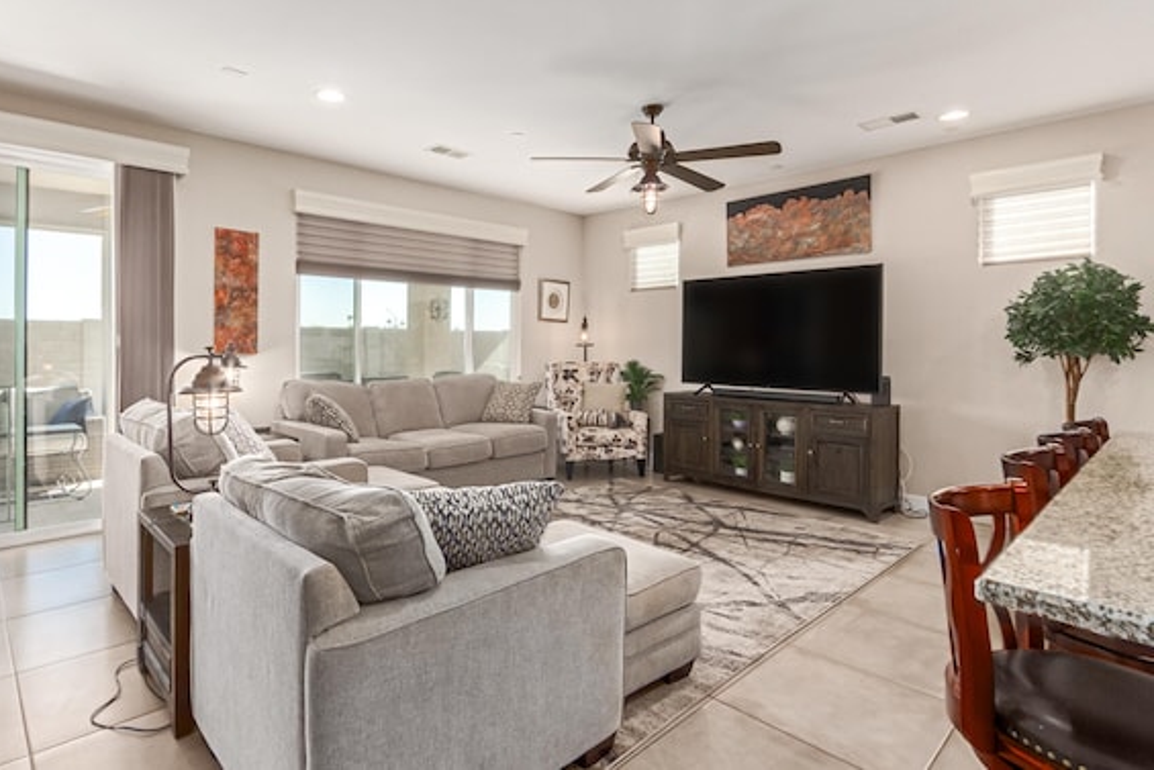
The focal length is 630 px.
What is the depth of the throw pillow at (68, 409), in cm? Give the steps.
Endpoints: (48, 420), (87, 420)
Real size ≈ 24.8 cm
Size in the image = 87 - 48 = 39 px
Distance = focal length × real size / size in the image = 630 × 24.8 / 39 = 400.6 cm
